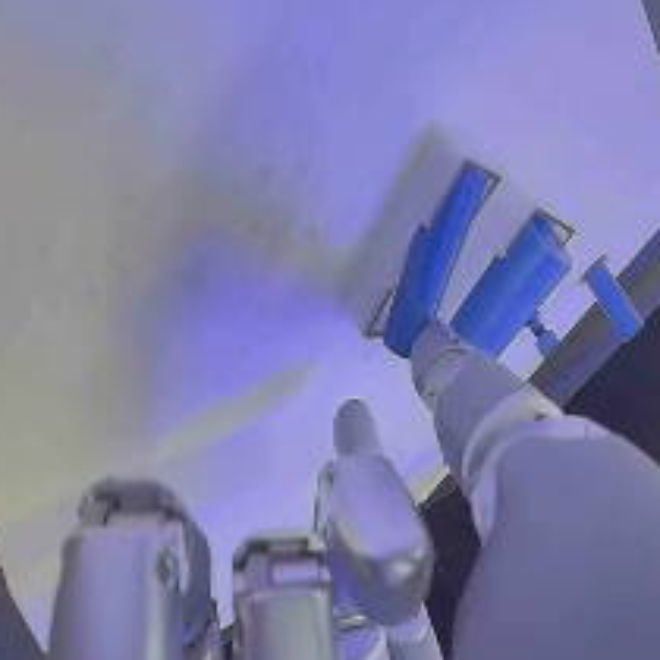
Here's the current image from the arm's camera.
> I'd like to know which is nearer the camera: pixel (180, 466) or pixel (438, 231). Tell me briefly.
Pixel (438, 231), by the look of it.
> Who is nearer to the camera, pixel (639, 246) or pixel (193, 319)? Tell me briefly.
That's pixel (193, 319).
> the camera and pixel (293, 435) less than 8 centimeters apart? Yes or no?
no
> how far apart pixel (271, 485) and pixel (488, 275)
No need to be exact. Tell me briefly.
approx 13 centimeters
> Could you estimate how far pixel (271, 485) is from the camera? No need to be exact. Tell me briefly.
Around 20 centimeters.
